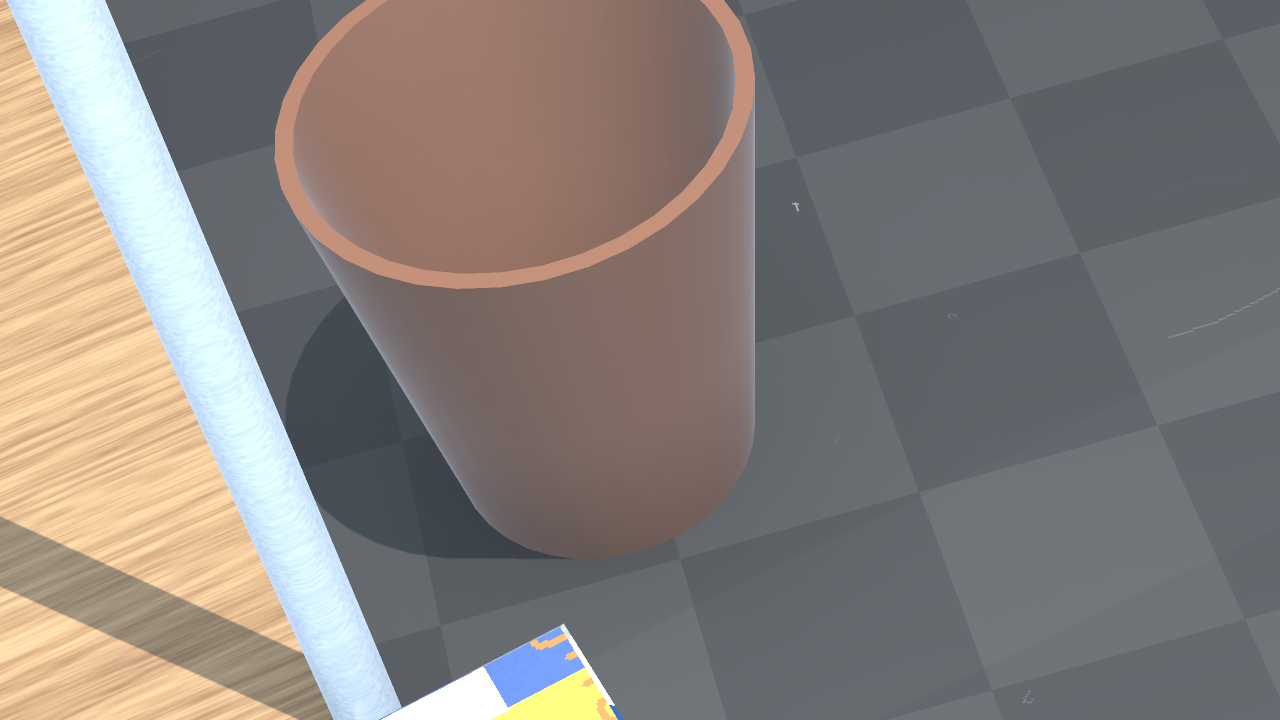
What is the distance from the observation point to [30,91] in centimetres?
58.4

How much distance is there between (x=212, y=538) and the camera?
0.499 metres

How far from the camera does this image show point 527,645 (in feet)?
1.307

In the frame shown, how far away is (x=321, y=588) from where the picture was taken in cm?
43.3

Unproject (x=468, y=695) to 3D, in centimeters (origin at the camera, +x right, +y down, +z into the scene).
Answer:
(-2.4, 4.7, 39.4)

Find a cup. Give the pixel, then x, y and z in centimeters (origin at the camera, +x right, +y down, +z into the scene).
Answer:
(533, 172), at (-1.9, -3.3, 49.6)

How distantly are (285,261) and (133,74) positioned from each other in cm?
19.3

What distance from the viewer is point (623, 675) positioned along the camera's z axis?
473 millimetres

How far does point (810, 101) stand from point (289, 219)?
0.105m

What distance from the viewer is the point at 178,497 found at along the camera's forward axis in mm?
507

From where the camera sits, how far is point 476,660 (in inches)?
18.90

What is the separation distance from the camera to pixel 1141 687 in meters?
0.455

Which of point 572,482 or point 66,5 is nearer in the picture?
point 66,5

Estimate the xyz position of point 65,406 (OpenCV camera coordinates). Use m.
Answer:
(-0.107, 0.009, 0.526)

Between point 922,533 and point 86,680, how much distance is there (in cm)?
14.5

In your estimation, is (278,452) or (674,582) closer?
(278,452)

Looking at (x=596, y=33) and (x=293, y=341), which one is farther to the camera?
(x=293, y=341)

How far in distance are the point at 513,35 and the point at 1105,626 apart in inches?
5.49
